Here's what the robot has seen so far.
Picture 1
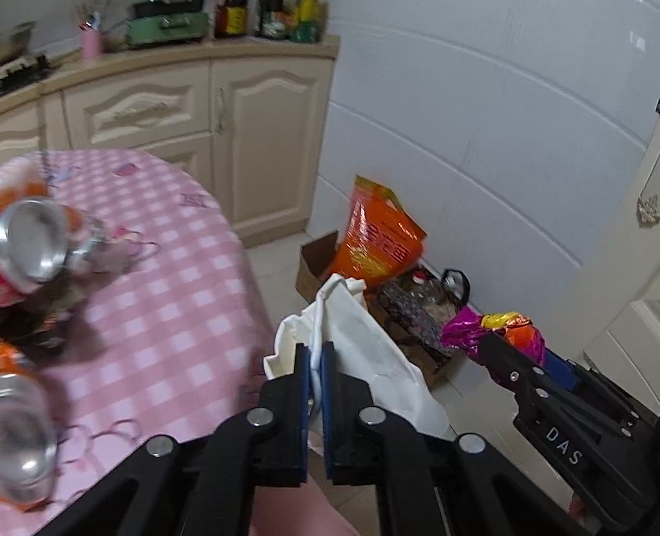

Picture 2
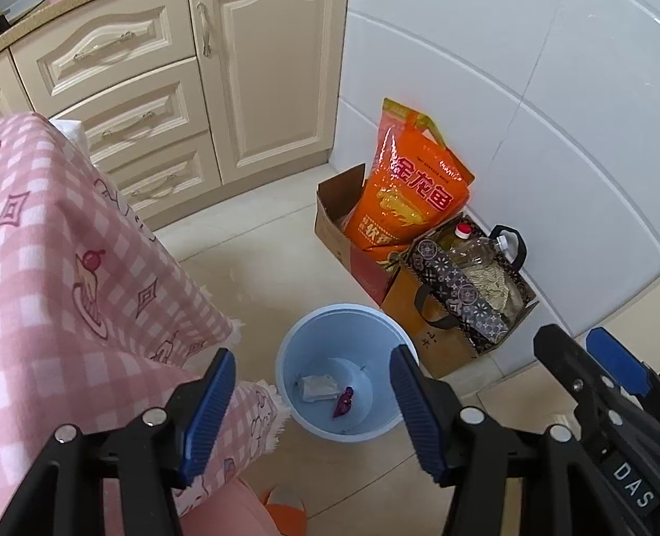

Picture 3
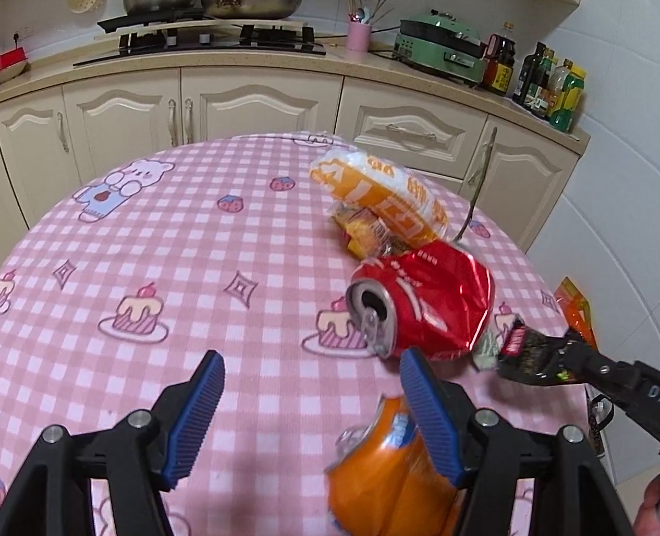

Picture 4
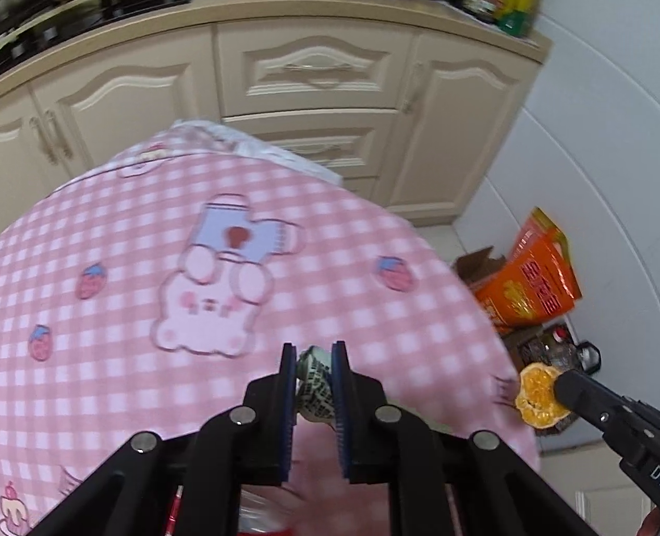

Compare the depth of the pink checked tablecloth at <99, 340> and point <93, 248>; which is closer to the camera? The pink checked tablecloth at <99, 340>
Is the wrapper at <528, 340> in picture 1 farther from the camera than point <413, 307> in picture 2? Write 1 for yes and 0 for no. 0
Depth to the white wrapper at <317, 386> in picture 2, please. 72 centimetres
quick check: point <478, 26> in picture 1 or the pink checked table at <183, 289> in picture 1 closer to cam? The pink checked table at <183, 289> in picture 1
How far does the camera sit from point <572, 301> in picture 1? 53 centimetres
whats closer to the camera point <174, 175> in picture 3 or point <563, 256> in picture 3 Point <174, 175> in picture 3
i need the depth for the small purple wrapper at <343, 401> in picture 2 70 centimetres
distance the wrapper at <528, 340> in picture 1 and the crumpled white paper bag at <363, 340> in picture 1 12 centimetres
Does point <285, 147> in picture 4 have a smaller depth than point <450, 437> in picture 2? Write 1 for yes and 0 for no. 0
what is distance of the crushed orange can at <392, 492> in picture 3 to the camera 11 centimetres
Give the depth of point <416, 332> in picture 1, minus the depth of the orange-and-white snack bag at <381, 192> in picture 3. 54 centimetres
